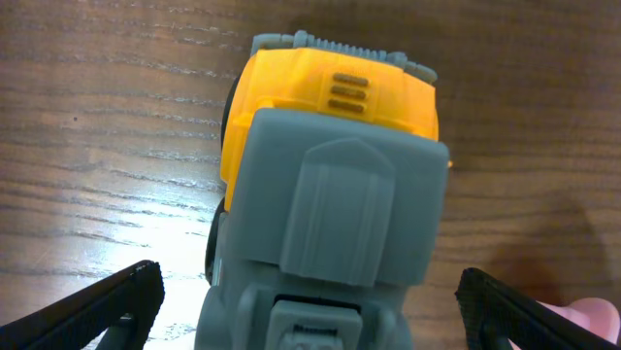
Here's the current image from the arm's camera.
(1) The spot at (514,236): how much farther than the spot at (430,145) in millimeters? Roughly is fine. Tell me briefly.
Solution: 72mm more distance.
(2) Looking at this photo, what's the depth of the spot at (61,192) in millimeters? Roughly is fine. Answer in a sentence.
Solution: I'd estimate 126mm.
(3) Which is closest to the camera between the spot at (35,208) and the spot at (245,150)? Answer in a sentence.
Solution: The spot at (245,150) is in front.
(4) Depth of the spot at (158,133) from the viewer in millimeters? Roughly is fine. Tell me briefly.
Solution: Somewhere near 121mm.
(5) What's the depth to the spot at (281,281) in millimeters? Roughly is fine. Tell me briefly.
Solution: Close to 63mm.
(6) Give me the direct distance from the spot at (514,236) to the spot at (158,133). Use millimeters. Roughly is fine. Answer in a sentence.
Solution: That's roughly 152mm.
